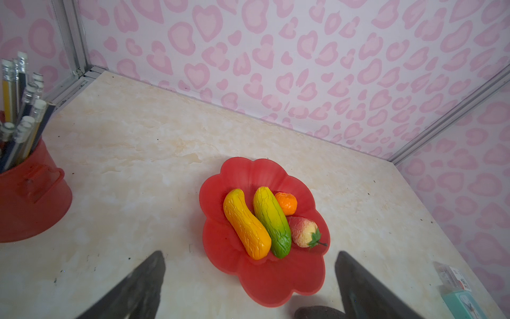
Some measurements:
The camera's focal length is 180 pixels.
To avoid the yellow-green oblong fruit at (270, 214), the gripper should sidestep left.
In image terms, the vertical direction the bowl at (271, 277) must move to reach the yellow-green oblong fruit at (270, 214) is up.
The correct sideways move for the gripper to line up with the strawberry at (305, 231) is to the right.
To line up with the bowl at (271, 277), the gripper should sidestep right.
